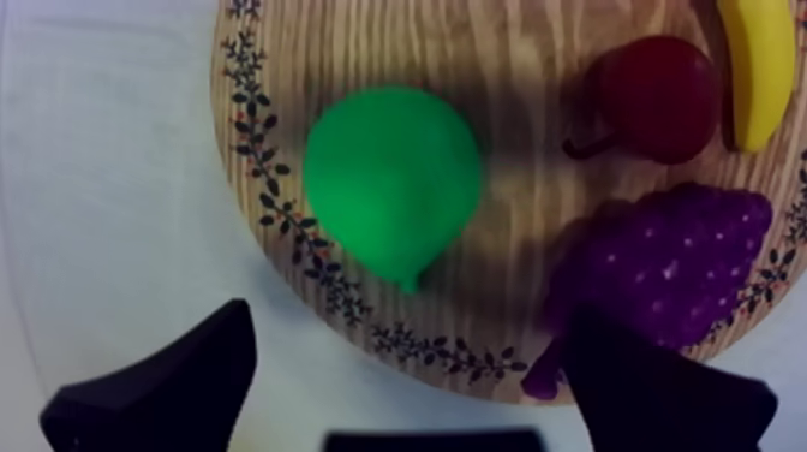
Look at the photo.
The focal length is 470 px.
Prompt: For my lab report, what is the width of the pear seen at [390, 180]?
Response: About 7.0 cm across.

